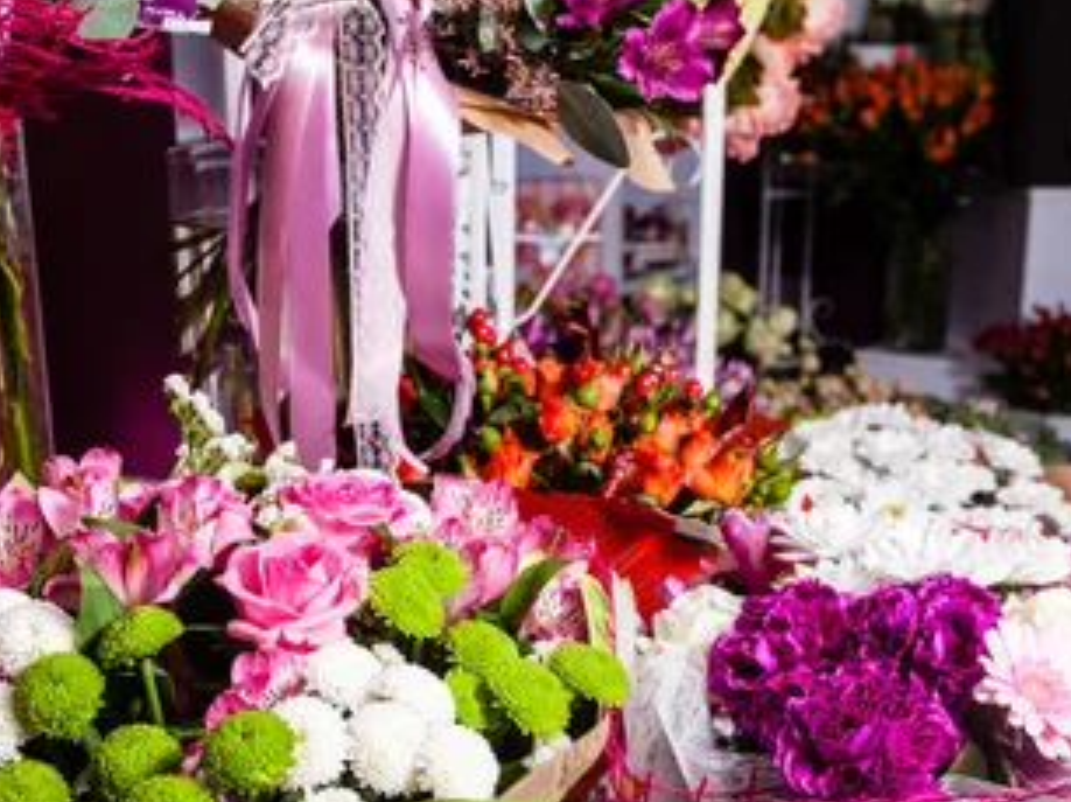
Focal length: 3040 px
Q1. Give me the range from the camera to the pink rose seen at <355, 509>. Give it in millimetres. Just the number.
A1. 1431

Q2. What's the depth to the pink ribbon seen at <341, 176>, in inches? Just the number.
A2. 70.4

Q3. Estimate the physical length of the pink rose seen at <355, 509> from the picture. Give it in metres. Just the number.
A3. 0.072

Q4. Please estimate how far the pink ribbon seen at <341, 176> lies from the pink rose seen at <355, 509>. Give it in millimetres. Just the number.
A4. 415

